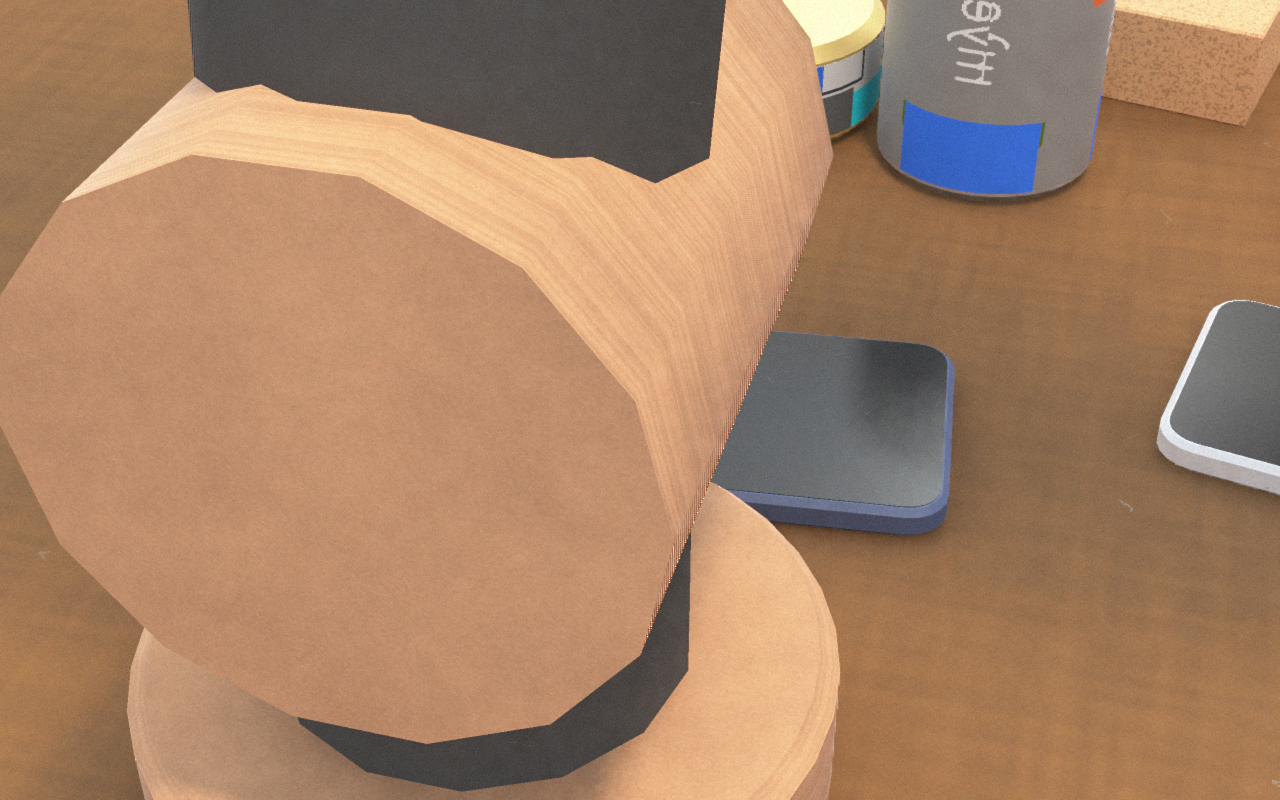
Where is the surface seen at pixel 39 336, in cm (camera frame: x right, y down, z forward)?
(-8.5, -0.9, 25.9)

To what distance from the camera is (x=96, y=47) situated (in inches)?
25.15

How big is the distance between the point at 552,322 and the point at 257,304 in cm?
4.2

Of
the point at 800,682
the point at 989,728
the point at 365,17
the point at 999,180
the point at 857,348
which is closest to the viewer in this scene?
the point at 365,17

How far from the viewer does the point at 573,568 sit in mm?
257

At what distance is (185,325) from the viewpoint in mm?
250

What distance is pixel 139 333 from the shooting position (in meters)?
0.254

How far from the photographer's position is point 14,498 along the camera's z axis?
0.440 m

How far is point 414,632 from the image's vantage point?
27.3 cm

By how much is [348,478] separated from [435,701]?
0.043 m

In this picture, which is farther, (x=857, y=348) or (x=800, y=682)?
(x=857, y=348)

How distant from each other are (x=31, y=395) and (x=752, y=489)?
199 millimetres

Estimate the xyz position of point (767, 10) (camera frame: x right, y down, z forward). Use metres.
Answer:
(0.022, -0.067, 0.314)

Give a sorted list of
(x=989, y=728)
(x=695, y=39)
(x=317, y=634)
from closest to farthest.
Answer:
(x=695, y=39), (x=317, y=634), (x=989, y=728)

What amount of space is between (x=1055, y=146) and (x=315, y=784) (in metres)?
0.316

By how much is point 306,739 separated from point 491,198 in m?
0.134

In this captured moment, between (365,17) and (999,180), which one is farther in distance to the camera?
(999,180)

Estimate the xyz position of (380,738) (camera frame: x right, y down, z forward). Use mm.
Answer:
(-45, 58, 317)

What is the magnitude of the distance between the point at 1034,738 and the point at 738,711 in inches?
3.00

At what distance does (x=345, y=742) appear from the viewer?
32.3 centimetres

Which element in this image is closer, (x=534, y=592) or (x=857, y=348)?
(x=534, y=592)

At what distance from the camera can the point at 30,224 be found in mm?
543

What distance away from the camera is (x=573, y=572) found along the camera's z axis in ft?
0.844
